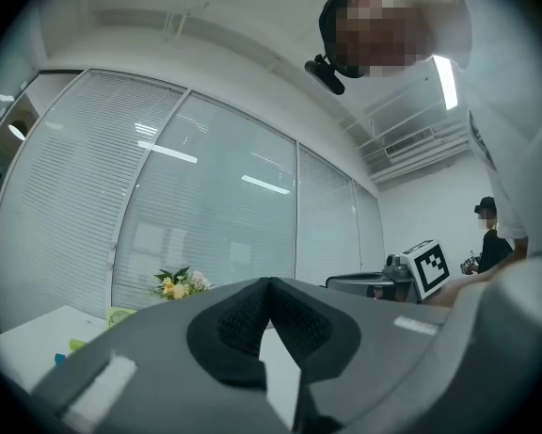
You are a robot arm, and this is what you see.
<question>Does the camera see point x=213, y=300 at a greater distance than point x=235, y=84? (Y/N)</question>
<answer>N.</answer>
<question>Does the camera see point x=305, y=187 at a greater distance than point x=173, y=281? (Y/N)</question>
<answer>Y.</answer>
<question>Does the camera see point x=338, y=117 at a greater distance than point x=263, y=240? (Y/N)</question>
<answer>Y.</answer>
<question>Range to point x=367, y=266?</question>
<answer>That's 162.2 cm.</answer>
